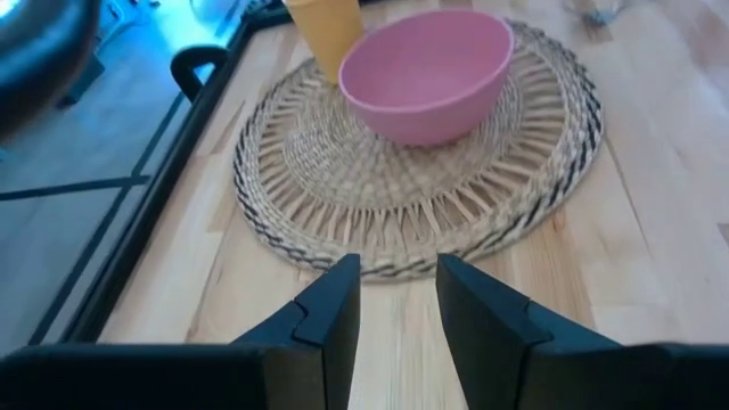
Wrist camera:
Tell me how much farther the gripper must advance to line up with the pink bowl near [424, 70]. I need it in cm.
31.2 cm.
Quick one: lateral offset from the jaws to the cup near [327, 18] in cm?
Left: 5.3 cm.
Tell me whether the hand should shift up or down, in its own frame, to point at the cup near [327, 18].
Up.
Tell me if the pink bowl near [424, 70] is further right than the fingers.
Yes.
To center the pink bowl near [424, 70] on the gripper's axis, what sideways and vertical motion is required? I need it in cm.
Right: 4.8 cm, up: 6.0 cm.
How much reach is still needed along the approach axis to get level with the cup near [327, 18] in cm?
33.5 cm.
